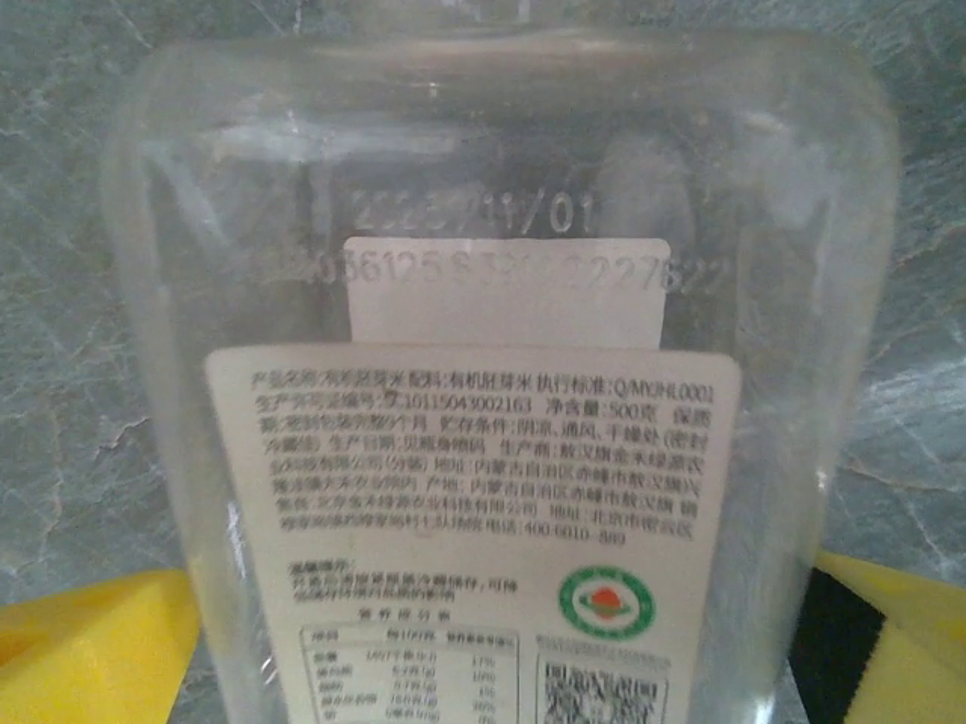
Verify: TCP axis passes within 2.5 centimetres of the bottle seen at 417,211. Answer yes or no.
no
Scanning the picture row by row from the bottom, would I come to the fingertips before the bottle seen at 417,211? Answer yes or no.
yes
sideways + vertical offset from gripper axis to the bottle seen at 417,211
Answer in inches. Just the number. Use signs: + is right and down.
-0.5, -2.0
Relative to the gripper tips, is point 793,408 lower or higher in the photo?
higher
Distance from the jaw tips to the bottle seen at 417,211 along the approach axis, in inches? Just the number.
1.3
